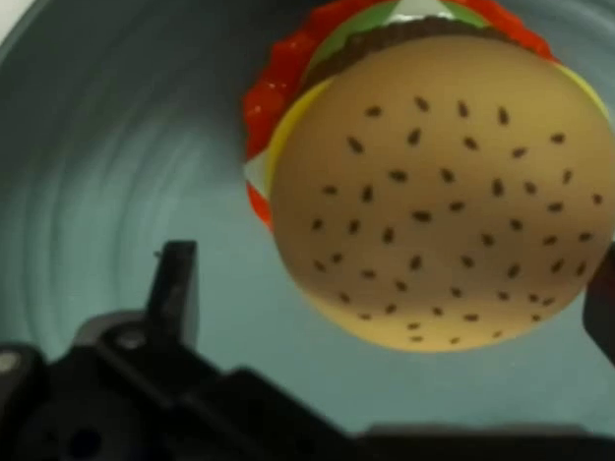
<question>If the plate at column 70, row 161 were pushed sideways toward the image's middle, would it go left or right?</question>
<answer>Right.</answer>
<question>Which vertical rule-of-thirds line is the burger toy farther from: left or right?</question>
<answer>Left.</answer>
